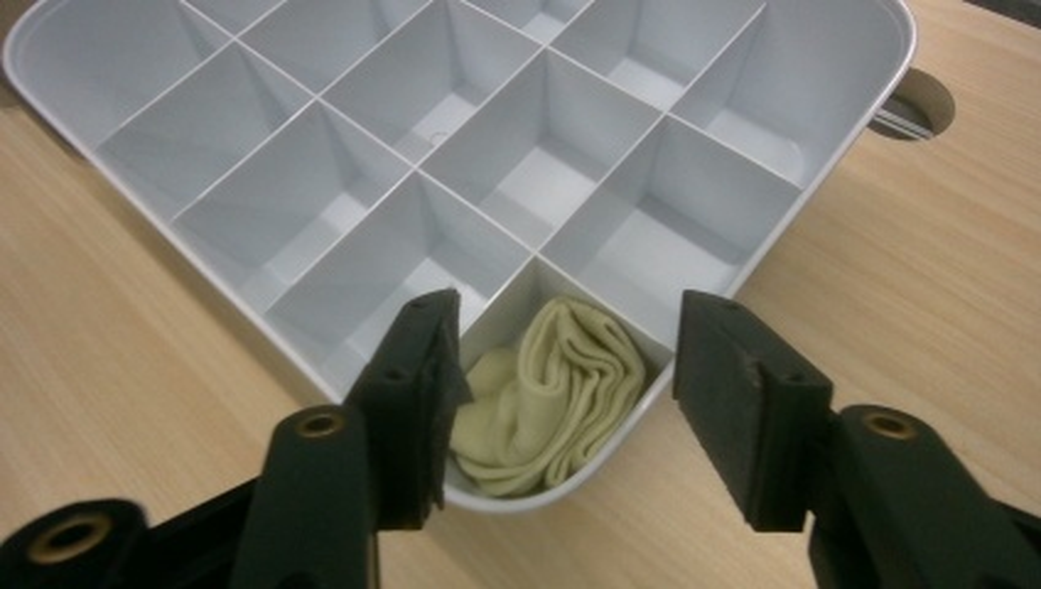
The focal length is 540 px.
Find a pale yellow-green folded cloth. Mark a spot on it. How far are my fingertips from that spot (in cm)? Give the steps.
Where the fingertips would meet: pixel (561, 325), depth ≈ 11.2 cm
Pale yellow-green folded cloth: pixel (558, 396), depth ≈ 16.9 cm
Ahead = object depth - fingertip depth = 16.9 - 11.2 = 5.7 cm
Right of the fingertips ≈ 0.3 cm
Down from the fingertips ≈ 2.6 cm
Distance = √(ahead² + right² + down²) = √(5.7² + 0.3² + 2.6²) = 6.3 cm
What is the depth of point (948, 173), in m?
0.25
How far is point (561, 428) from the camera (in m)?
0.17
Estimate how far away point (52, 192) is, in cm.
29.9
